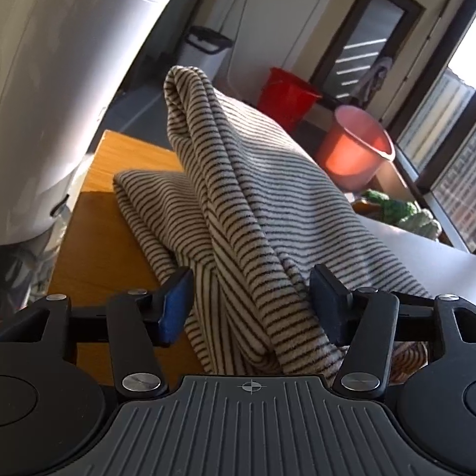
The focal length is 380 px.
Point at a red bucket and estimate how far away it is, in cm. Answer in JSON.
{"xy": [289, 100], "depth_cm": 196.6}
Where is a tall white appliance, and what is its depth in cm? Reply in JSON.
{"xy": [26, 80], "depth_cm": 16.1}
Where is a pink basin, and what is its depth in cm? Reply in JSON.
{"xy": [353, 150], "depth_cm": 182.4}
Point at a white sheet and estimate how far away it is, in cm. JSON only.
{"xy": [438, 259], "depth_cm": 40.5}
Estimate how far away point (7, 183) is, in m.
0.201
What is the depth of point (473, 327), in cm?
7.5
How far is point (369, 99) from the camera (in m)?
2.248
